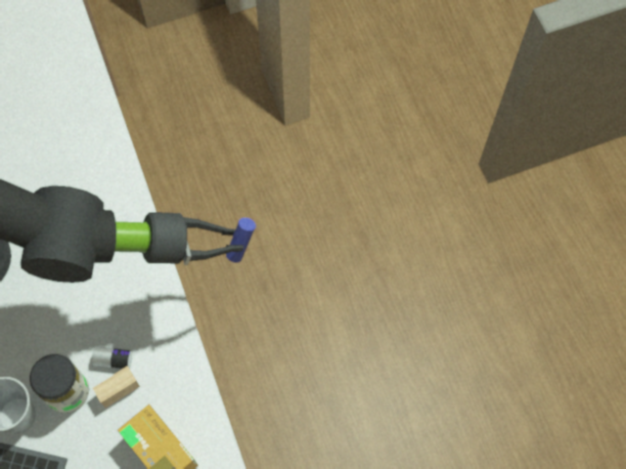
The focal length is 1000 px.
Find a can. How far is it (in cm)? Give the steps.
Position in the image: (59, 383)
Edges: (43, 399), (75, 367)
Apparent span = √((75 − 43)² + (399 − 367)²) = 45 px
Physical span ≈ 7.0 cm
Depth = focal length × physical span / apparent span = 1000 × 7.0 / 45 = 155.6 cm
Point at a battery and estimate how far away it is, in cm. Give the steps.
Position in the image: (111, 357)
Edges: (93, 355), (131, 360)
Apparent span = √((131 − 93)² + (360 − 355)²) = 38 px
Physical span ≈ 6.4 cm
Depth = focal length × physical span / apparent span = 1000 × 6.4 / 38 = 168.4 cm
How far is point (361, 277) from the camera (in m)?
2.743
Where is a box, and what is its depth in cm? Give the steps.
Position in the image: (156, 442)
Edges: (141, 461), (174, 434)
Apparent span = √((174 − 141)² + (461 − 434)²) = 43 px
Physical span ≈ 6.5 cm
Depth = focal length × physical span / apparent span = 1000 × 6.5 / 43 = 151.2 cm
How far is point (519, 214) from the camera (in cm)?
281.5
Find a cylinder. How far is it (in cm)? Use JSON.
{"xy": [242, 238], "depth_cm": 155.9}
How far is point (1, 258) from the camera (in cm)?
173.4
